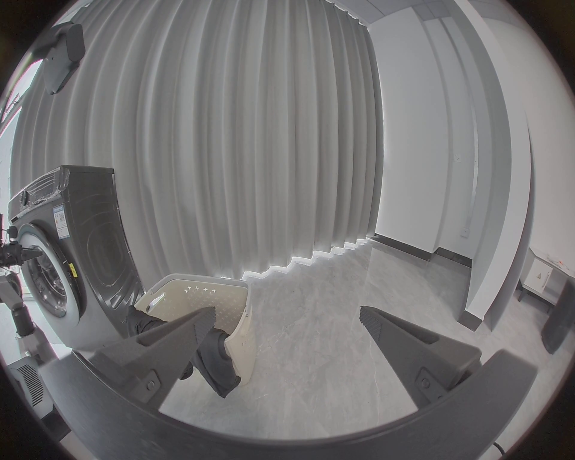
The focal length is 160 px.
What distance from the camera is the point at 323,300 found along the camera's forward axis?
88.9cm

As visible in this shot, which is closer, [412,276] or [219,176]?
[219,176]

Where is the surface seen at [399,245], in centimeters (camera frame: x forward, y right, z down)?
(150.8, 124.1, 17.2)

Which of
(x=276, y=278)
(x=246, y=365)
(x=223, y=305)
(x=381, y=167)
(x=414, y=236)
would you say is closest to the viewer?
(x=246, y=365)

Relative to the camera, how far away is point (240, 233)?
100.0 cm

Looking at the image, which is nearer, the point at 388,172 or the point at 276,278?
the point at 276,278

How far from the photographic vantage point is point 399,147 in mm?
1302

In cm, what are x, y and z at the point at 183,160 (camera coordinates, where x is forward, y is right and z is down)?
(71.6, -57.6, -38.6)

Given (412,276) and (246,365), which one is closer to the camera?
(246,365)

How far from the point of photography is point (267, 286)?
1.029 meters

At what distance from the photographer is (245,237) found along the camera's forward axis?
3.390 feet

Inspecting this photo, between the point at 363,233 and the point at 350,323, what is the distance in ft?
3.958

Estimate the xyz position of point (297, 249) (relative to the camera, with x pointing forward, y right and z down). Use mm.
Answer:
(1310, 79, 163)

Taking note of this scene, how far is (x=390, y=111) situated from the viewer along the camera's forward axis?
125.1 cm

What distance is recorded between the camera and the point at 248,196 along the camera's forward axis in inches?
37.93

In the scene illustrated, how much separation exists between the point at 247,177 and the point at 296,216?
48.4cm

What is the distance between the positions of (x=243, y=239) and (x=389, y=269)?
3.939 feet

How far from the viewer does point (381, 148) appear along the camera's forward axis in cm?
145.4

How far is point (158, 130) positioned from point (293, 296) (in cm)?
124.1

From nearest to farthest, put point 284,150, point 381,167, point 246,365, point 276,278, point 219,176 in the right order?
point 246,365
point 219,176
point 284,150
point 276,278
point 381,167

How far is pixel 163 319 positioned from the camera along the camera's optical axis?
442 millimetres

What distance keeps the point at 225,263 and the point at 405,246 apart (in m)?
1.760

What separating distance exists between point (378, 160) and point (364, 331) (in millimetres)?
1657
